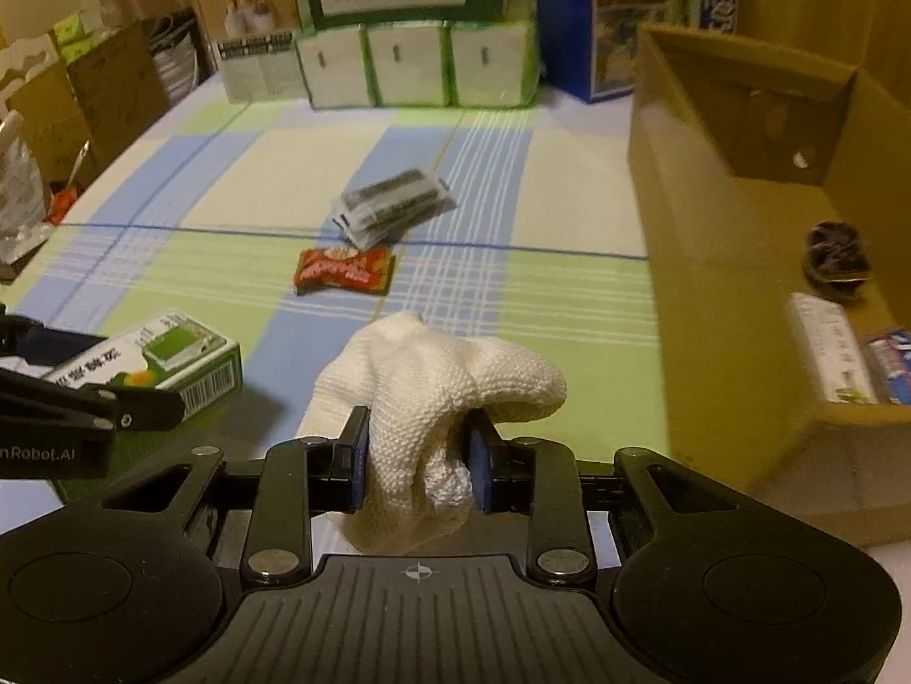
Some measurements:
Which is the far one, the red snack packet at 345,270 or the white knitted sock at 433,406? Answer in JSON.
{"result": "red snack packet"}

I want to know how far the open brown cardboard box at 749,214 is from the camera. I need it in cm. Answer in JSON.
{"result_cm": 14.0}

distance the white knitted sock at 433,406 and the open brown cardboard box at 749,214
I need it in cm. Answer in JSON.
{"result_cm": 12.5}

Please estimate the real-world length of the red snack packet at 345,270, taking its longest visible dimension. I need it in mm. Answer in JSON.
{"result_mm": 69}

